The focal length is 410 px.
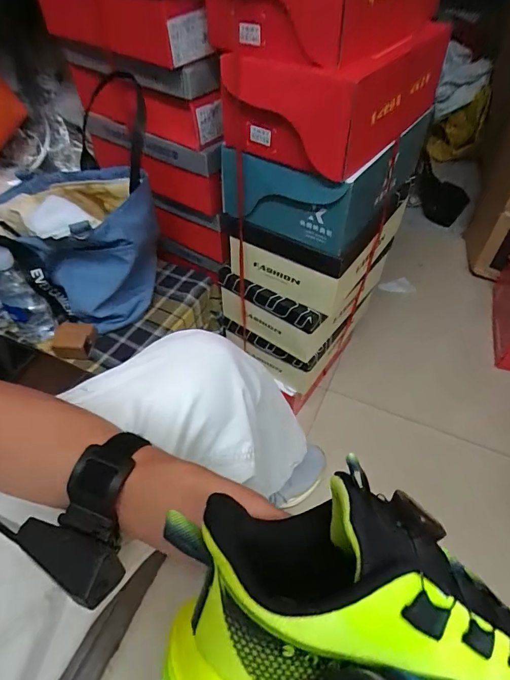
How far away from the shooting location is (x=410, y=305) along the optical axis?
115.3cm

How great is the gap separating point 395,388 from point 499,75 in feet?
4.134

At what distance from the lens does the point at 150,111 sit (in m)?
0.599

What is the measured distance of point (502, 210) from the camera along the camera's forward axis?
1115mm

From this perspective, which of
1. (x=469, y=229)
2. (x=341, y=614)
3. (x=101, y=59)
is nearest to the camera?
(x=341, y=614)

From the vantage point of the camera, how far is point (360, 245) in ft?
2.051

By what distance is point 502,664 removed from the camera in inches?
6.51

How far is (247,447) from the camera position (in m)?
0.367

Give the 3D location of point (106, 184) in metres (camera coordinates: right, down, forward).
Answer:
(-0.247, -0.259, 0.676)

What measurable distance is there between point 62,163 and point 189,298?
0.408m

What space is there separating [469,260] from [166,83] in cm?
105.0

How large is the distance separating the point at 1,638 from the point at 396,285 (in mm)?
1149

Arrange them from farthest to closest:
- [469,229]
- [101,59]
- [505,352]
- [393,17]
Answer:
1. [469,229]
2. [505,352]
3. [101,59]
4. [393,17]

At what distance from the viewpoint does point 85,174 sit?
65.7 centimetres

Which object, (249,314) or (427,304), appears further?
(427,304)

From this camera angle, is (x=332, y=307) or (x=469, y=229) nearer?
(x=332, y=307)

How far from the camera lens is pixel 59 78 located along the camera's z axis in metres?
0.764

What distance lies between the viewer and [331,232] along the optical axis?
568 mm

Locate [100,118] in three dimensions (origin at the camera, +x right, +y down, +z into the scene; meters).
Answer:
(-0.266, -0.383, 0.699)

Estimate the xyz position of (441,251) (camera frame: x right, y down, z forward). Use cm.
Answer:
(57.4, -27.4, 124.9)

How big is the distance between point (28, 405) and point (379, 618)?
25.6cm

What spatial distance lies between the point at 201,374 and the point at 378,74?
15.23 inches

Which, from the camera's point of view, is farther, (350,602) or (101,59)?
(101,59)
